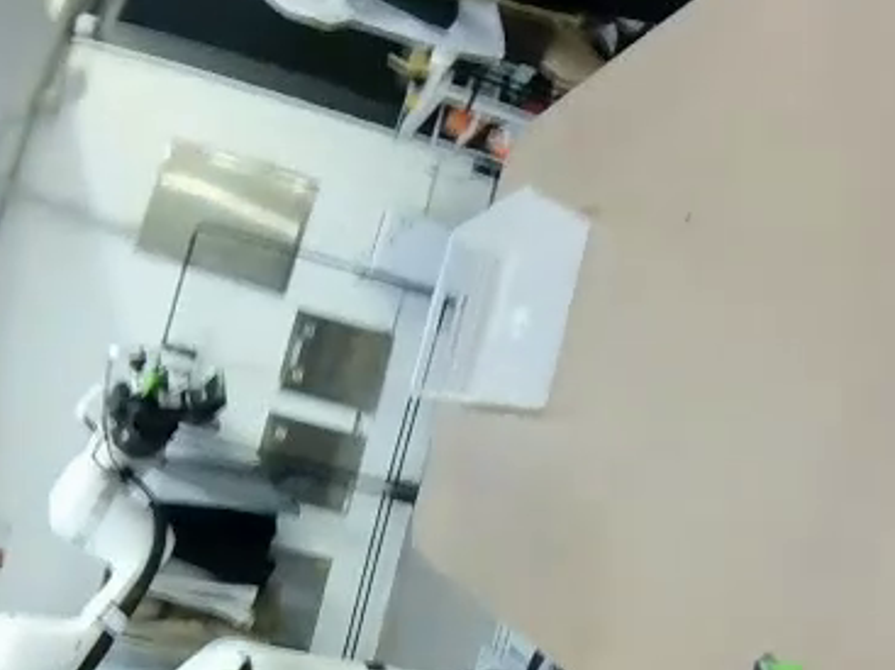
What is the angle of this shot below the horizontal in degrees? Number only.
14
